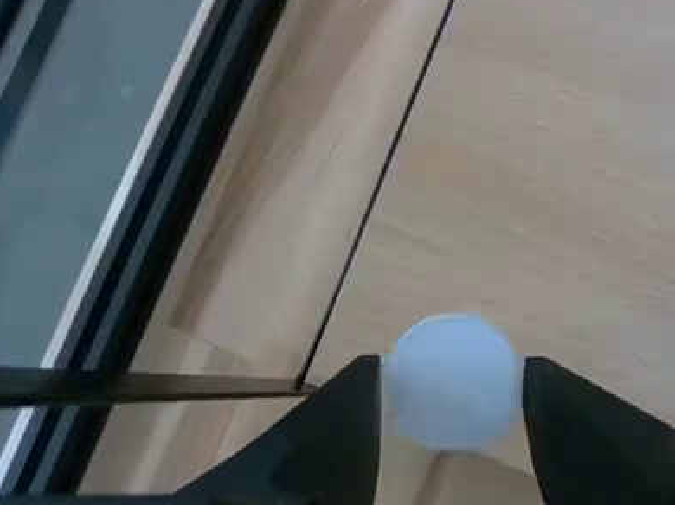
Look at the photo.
How far does the white cap at [450, 381] sit from the gripper fingertips in m? Just the number.
Answer:
0.004
